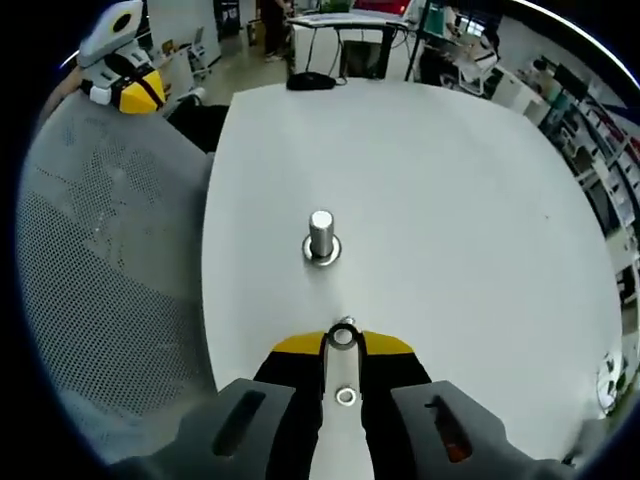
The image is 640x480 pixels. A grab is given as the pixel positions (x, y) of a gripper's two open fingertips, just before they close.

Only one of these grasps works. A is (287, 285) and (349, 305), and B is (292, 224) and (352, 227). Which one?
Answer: B

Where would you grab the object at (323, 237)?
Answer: [[298, 239], [345, 238]]

